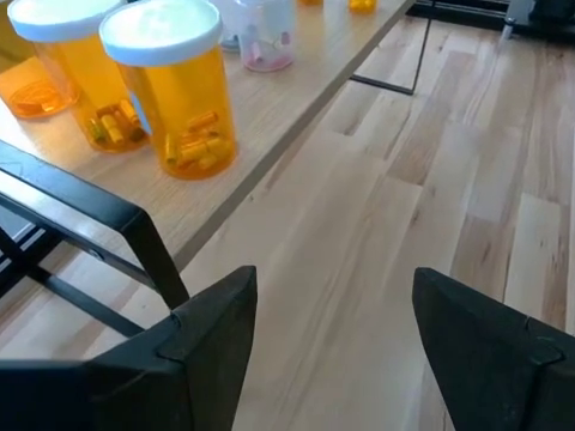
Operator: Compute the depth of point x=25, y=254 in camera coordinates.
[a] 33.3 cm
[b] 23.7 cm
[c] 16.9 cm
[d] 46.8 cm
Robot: a
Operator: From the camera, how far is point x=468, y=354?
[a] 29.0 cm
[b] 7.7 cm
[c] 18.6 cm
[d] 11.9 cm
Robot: b
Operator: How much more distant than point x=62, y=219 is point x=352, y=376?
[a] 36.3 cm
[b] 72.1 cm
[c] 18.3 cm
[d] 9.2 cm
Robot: d
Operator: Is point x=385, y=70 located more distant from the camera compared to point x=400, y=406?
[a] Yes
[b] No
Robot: a
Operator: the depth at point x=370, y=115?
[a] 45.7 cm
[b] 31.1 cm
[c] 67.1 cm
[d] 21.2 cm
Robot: a
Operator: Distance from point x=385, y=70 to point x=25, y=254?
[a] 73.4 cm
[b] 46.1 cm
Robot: b
